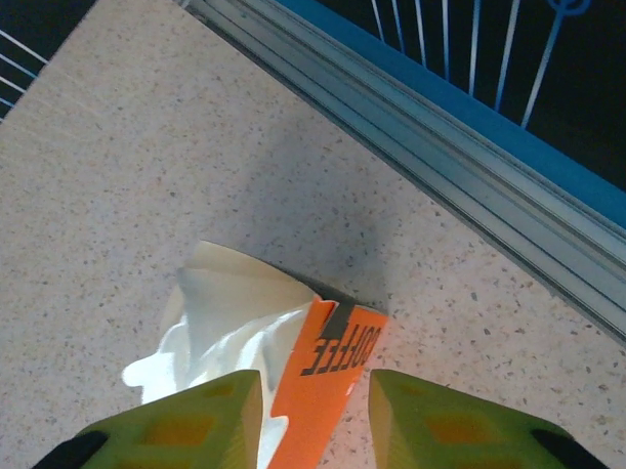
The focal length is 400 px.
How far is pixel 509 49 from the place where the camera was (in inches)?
7.30

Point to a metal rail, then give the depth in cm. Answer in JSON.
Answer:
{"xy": [461, 165], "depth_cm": 23.3}

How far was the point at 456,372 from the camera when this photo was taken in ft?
0.676

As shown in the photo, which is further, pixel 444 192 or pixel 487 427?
pixel 444 192

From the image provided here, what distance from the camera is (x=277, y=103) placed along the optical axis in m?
0.283

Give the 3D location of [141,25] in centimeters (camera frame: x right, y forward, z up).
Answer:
(-15.1, 35.3, 18.5)

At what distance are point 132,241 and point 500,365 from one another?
0.258m

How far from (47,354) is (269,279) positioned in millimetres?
267

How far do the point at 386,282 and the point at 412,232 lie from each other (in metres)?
0.032

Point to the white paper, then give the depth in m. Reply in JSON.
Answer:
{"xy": [225, 313], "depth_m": 0.131}

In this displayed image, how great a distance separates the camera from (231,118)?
0.294m

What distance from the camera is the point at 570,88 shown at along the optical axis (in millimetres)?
174

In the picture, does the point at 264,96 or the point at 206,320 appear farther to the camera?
the point at 264,96

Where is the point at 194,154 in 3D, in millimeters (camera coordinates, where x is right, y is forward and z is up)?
(-89, 299, 60)

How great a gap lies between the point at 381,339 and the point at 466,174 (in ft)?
0.346

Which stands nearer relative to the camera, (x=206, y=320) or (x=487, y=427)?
(x=487, y=427)

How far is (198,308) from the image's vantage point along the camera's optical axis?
0.442ft

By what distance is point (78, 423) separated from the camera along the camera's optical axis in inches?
11.02

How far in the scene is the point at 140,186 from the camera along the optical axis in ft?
1.015
